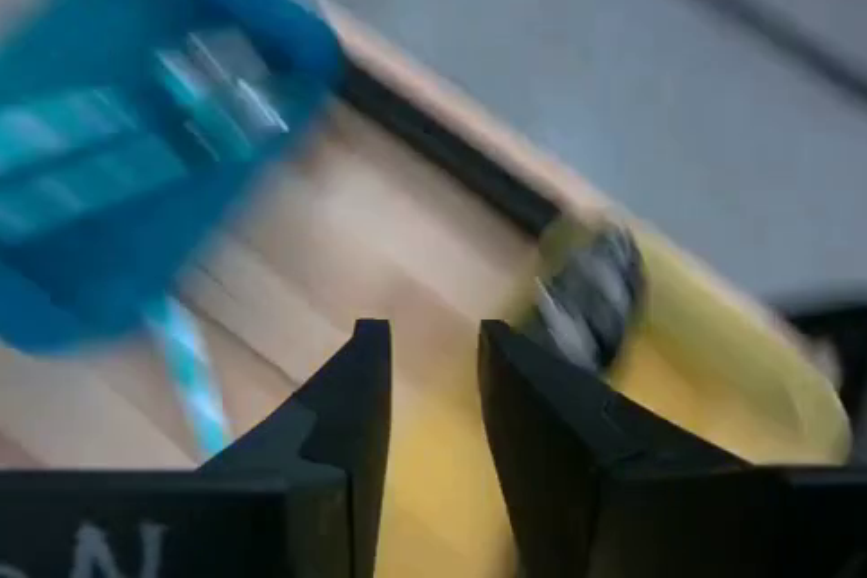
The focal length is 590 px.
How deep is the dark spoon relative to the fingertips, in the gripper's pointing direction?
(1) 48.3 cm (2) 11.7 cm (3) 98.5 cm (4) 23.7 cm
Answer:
2
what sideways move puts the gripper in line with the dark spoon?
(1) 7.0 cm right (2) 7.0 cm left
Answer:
1
